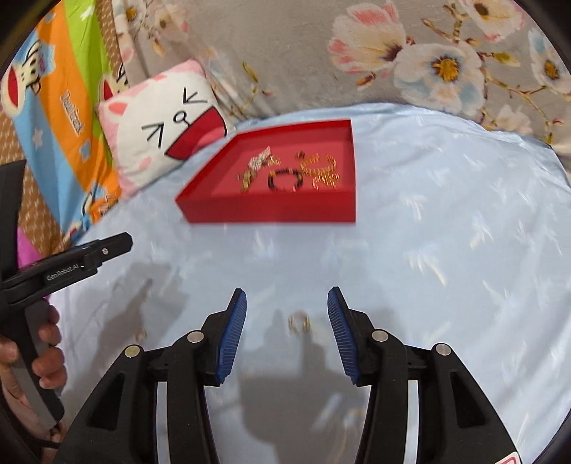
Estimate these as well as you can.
(1) depth from camera for point <222, 162>
Answer in cm.
Solution: 39.0
(2) How far from the camera would you say point <229, 178> is? Answer in cm.
Solution: 38.9
(3) Could you tell me how far apart point <191, 86> and point <171, 281> really are? Answer in cm.
Solution: 53.9
(4) the camera and point <374, 207> less than 15 cm apart?
Solution: No
(5) camera to point <317, 391> longer than camera to point <171, 281>?
Solution: No
